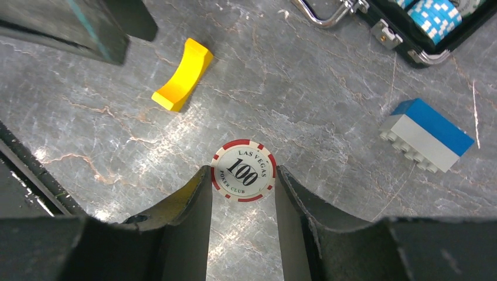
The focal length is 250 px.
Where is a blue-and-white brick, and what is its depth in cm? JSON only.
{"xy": [433, 143], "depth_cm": 23.1}
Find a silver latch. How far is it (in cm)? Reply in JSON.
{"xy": [387, 37], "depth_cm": 23.2}
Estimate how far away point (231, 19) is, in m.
0.28
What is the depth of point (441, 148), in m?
0.23
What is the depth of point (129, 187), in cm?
30.1
